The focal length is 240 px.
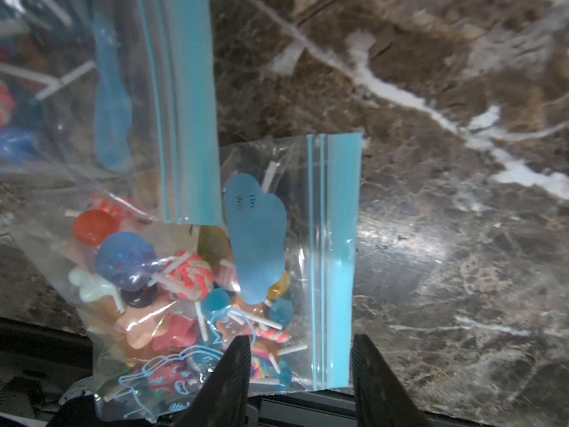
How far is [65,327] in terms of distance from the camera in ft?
0.561

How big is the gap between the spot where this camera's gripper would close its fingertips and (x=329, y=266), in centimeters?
4.4

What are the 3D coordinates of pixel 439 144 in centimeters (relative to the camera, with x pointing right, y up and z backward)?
(6.9, 2.8, -10.1)

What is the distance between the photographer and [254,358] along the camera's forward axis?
13.6 cm

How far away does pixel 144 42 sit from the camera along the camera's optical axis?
0.272 feet

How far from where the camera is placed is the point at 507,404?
6.20 inches

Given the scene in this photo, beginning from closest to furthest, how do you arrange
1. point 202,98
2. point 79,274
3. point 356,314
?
point 202,98 < point 79,274 < point 356,314

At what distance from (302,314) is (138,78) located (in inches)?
5.01

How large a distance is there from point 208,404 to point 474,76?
140 millimetres

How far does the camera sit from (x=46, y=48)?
0.086 m

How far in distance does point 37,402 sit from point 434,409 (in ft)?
0.840

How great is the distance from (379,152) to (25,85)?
136mm

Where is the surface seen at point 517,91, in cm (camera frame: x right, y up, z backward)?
(9.4, 4.6, -9.0)

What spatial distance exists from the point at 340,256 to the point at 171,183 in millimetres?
85

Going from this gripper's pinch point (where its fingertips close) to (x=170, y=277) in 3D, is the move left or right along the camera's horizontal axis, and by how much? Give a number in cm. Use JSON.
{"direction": "left", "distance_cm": 5.5}

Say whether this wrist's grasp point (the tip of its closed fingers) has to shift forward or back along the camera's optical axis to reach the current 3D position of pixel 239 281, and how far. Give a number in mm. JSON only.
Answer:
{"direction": "forward", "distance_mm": 18}

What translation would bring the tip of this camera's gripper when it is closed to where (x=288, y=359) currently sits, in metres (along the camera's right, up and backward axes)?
(-0.003, -0.036, -0.057)

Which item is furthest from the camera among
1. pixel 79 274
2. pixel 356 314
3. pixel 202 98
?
pixel 356 314

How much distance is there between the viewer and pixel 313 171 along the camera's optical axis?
0.110m

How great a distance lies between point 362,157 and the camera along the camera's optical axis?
0.107 metres

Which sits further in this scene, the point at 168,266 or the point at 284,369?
the point at 284,369

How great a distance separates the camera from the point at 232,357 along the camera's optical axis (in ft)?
0.269

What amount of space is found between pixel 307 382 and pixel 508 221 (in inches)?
5.77

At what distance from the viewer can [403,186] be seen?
0.110 meters

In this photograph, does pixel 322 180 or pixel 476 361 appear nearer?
pixel 322 180

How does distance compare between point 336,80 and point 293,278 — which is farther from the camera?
point 293,278

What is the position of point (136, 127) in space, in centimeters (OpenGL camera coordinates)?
(-5.4, 2.9, -9.1)
